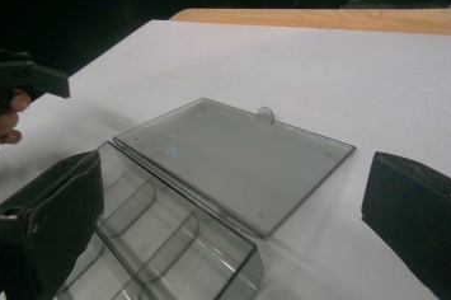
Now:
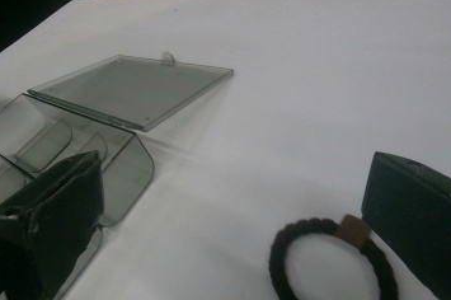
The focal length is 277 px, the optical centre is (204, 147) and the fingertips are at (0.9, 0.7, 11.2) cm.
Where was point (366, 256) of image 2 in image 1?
out of view
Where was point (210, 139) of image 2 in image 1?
[332, 244]
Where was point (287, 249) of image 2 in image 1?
out of view
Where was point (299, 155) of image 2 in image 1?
out of view
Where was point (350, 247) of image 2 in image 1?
out of view
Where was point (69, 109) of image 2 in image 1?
[161, 179]
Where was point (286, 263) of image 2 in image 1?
out of view
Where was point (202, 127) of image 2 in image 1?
[319, 223]
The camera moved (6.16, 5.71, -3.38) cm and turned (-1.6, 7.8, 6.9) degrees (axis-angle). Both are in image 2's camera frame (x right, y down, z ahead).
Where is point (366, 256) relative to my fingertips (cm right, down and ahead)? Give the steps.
In image 1: out of view, so can't triangulate
Depth ≈ 14.1 cm
Right of the camera ≈ 8.4 cm
Down from the camera ≈ 5.6 cm
From the fingertips = (right, down, depth) − fingertips = (8.4, 5.6, 14.1) − (0.9, 0.7, 11.2) = (7.5, 4.9, 2.9) cm
Would the fingertips close on that exact spot? no
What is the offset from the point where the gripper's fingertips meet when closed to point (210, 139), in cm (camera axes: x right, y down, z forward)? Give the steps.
In image 1: (332, 244)
Lens distortion: small
With the camera's turn undone = (332, 244) rotated by (1.6, -7.8, -6.9) degrees = (297, 218)
Parallax in x = 297 − 210 = 87 px
Pixels from centre = 297 − 204 = 93 px
Depth = (focal length × move right − pixels from centre × move ahead) / parallax = (277 × 6.16 − 93 × (-3.38)) / 87 = (1706.32 − (-314.34)) / 87 = 2020.66 / 87 = 23.2 cm
Right of the camera = (x − centre x) × depth / focal length = (210 − 204) × 23.2 / 277 = 0.5 cm
Down from the camera = (y − centre y) × depth / focal length = (139 − 147) × 23.2 / 277 = -0.7 cm
From the fingertips = (right, down, depth) − fingertips = (0.5, -0.7, 23.2) − (0.9, 0.7, 11.2) = (-0.4, -1.4, 12.0) cm
Would the fingertips close on that exact spot? no
